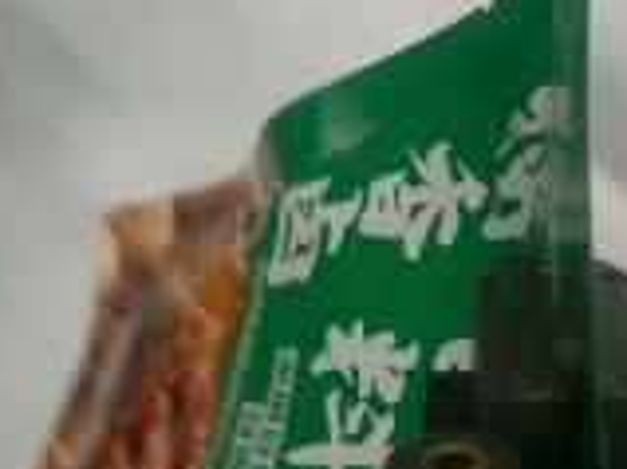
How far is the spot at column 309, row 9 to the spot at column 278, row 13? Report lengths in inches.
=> 0.5in.
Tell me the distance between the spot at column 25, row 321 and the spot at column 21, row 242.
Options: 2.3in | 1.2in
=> 1.2in
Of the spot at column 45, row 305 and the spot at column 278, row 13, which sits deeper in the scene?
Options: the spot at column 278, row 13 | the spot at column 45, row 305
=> the spot at column 278, row 13
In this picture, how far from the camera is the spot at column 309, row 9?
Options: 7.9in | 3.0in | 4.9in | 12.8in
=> 12.8in
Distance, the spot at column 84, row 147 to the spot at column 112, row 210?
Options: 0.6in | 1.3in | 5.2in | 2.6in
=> 1.3in
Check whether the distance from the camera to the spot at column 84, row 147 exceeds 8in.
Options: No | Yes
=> Yes
